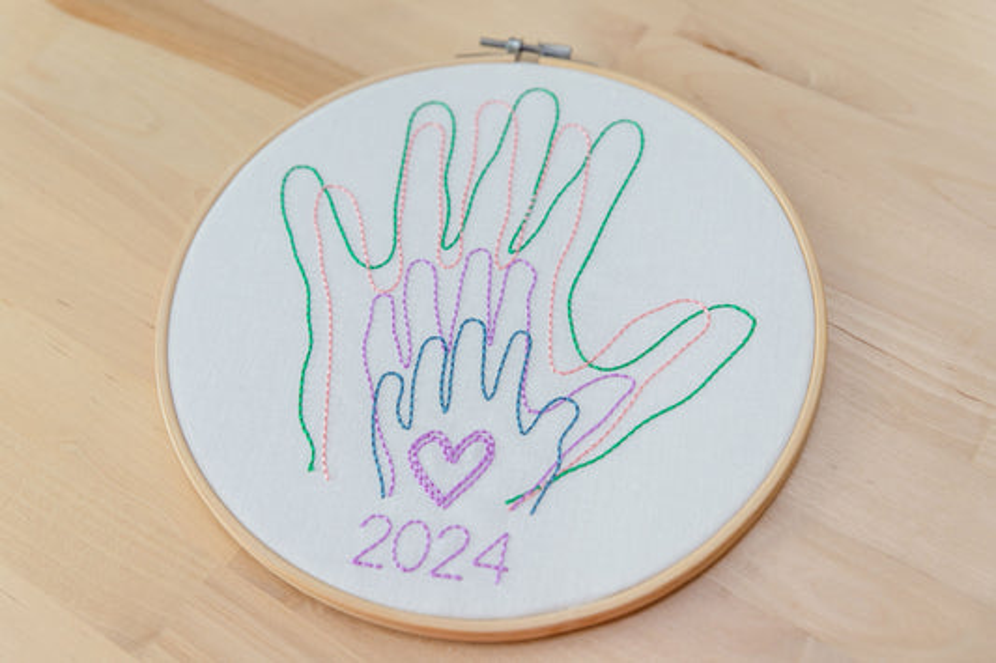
[request] What's the camera's distance to the white fabric? Round it. Reply in plain English.
[reply] It's roughly 24 inches from the lens.
[request] Looking at the white fabric, how wide is it? Round it. Reply in plain English.
[reply] 10 inches
[request] For my lab report, what is the width of the wooden embroidery hoop at (548, 619)? Round it. Reply in plain English.
[reply] That'd be about 9 inches.
[request] Measure how far the white fabric at (628, 277) and the wooden embroidery hoop at (548, 619) are from each other. Round it. Reply in plain English.
[reply] Close to 6 inches.
[request] 2.5 inches wide hole, the embroidered heart pass or not
[reply] yes
